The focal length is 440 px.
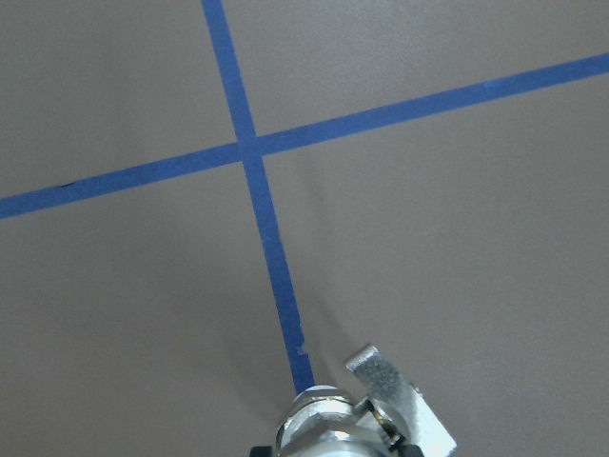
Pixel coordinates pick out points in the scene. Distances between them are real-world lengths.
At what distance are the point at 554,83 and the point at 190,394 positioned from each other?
0.238m

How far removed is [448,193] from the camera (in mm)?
219

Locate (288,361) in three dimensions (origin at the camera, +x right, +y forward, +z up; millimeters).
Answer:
(-8, 217, -64)

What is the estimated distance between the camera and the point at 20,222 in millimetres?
220

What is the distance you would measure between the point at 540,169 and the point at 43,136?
9.79 inches

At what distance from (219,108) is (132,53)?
52 millimetres

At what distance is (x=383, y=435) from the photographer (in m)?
0.154

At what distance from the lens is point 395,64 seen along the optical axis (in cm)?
22.2

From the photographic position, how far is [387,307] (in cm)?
21.8

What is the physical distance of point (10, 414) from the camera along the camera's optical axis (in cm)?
21.6

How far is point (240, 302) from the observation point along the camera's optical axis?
0.715ft

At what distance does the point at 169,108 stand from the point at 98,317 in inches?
4.32

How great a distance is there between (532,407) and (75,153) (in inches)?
10.17

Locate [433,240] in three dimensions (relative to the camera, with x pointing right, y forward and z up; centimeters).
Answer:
(6.4, 21.9, -0.5)

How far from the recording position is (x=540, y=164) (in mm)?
220

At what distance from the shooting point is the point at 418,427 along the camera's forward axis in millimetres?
165

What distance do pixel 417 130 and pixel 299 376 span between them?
13.5 centimetres

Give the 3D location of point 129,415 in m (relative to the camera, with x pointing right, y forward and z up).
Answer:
(-0.086, 0.216, -0.091)
